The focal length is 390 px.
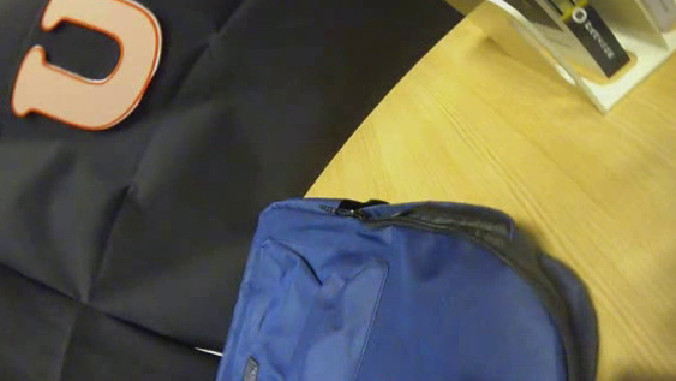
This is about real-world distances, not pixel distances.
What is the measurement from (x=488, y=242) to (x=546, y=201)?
0.10 meters

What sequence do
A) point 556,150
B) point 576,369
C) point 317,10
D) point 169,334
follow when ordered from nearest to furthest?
point 576,369 < point 556,150 < point 317,10 < point 169,334

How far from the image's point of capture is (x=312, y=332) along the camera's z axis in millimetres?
313

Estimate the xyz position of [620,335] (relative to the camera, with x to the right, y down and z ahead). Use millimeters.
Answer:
(159, 96, 163)

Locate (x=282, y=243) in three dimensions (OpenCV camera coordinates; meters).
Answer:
(-0.064, 0.065, 0.430)

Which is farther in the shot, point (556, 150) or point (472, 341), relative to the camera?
point (556, 150)

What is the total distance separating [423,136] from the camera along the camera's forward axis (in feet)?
1.67

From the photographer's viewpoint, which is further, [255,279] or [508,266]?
[255,279]

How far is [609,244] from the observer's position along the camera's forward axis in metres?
0.20

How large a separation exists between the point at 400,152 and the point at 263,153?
306 mm

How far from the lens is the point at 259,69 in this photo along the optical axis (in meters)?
0.63

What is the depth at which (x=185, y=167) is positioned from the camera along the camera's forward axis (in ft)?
2.35

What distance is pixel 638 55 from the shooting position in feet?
0.76

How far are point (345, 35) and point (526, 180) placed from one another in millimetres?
458

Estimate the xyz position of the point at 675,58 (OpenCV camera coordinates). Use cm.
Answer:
(25.2, -13.8, 20.4)

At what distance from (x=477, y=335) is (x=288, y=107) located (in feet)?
1.94

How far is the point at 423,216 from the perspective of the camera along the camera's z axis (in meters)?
0.27

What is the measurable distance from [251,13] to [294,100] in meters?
0.20

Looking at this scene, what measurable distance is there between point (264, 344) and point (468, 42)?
1.789 ft

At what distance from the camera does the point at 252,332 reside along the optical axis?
0.40 meters

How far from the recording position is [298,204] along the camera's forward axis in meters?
0.41

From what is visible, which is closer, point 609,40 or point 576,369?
point 576,369

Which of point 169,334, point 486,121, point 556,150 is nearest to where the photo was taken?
point 556,150
